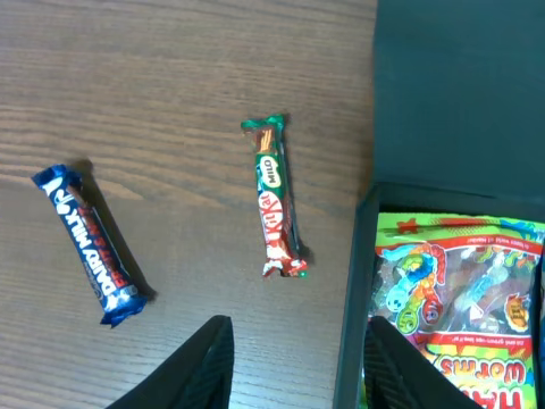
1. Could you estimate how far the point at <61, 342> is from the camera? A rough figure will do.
approximately 31 centimeters
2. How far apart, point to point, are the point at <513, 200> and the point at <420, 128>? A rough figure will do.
approximately 8 centimeters
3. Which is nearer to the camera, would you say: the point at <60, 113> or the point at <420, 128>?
the point at <420, 128>
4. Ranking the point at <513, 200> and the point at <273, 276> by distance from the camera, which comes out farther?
the point at <273, 276>
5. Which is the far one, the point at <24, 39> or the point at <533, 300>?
the point at <24, 39>
